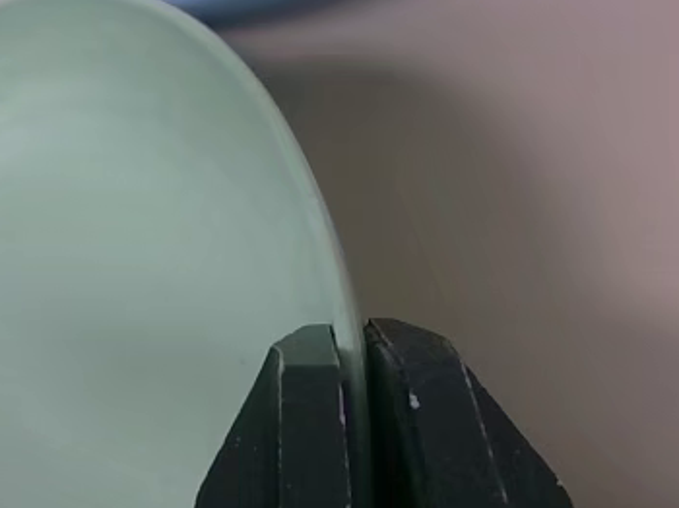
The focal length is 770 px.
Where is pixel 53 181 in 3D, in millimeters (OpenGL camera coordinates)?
(-61, 15, -158)

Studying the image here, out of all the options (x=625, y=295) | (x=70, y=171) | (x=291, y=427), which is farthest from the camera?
(x=70, y=171)

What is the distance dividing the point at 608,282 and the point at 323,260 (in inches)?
2.32

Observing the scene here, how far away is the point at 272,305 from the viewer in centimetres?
11.8

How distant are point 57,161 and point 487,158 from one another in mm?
88

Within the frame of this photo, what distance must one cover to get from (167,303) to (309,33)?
8.2 centimetres

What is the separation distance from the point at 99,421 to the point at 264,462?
7.0cm

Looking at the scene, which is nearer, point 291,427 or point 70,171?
point 291,427

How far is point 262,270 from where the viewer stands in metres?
0.121

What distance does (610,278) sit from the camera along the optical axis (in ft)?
0.436

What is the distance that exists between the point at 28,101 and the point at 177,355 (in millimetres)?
75

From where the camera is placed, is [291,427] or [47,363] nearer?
[291,427]

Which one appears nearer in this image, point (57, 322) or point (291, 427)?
point (291, 427)

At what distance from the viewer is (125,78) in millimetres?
146

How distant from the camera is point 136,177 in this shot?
143 millimetres

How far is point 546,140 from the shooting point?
0.149 meters

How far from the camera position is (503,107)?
0.155 meters

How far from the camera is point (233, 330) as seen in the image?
0.400 feet

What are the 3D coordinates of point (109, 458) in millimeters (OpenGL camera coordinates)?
(-39, -35, -126)

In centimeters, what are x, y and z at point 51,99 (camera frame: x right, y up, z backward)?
(-6.2, 3.3, -16.0)

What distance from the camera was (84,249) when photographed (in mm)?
148

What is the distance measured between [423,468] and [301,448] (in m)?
0.011

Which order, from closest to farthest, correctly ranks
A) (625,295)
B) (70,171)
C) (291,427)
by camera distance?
(291,427) < (625,295) < (70,171)
